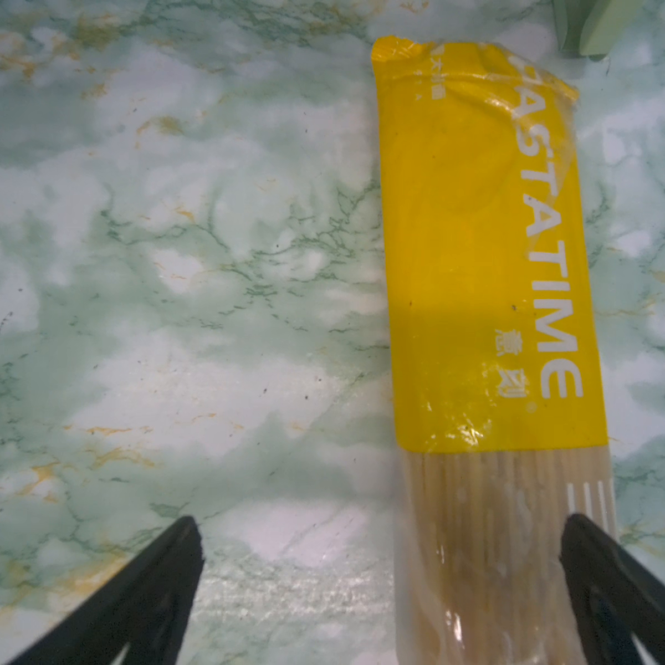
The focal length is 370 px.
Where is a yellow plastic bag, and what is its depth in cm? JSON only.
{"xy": [500, 409], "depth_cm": 12.4}
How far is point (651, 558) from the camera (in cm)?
15.0
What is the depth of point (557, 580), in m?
0.118
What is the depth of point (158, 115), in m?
0.173
